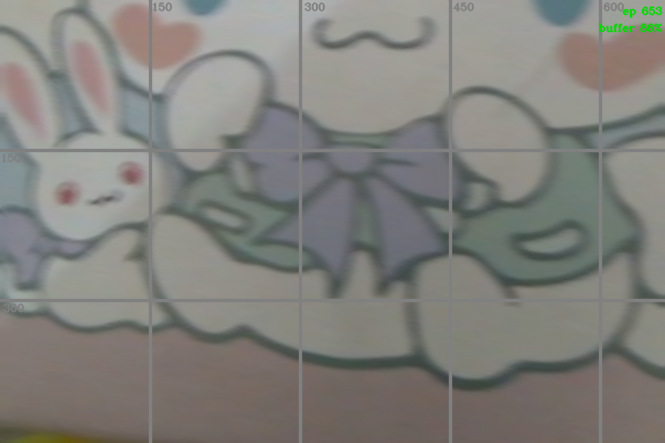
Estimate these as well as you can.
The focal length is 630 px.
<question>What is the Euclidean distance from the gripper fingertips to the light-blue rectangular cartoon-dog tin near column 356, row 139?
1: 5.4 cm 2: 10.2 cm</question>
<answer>1: 5.4 cm</answer>
